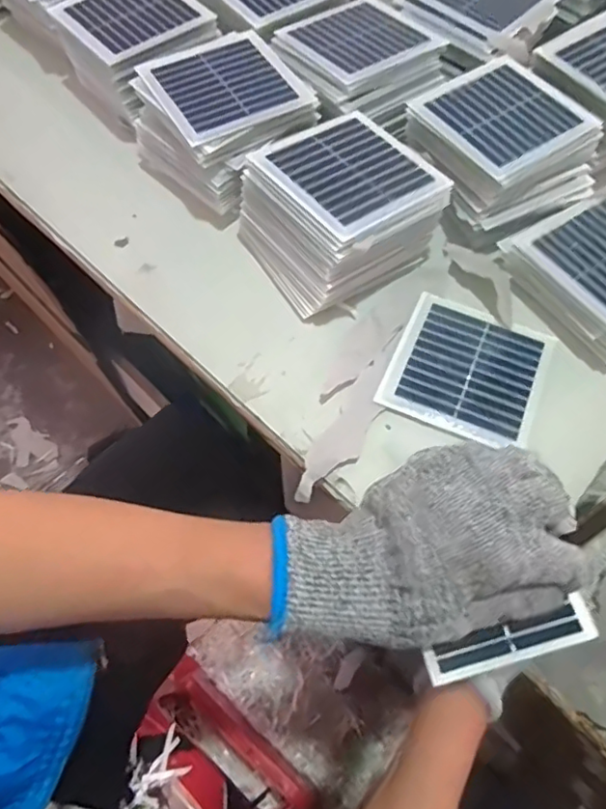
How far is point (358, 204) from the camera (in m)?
0.35
